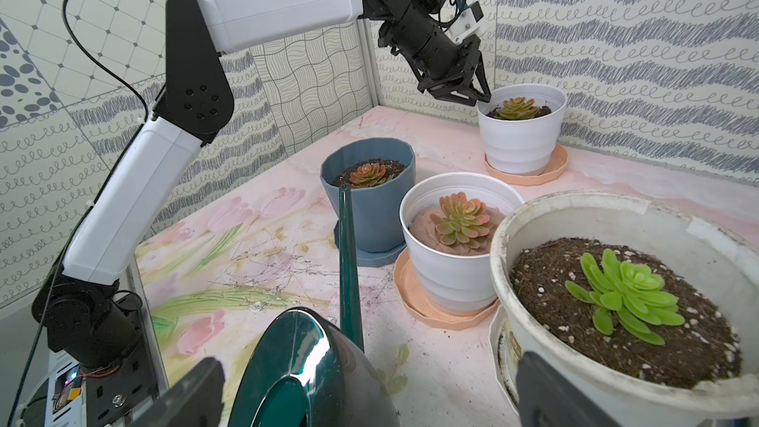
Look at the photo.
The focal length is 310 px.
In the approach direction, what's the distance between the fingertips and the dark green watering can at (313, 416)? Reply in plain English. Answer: Approximately 1.8 inches.
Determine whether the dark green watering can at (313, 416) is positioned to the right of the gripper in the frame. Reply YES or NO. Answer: NO.
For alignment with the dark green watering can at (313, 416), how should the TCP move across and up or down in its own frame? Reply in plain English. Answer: The gripper should go 1.3 inches to the left and 4.1 inches down.
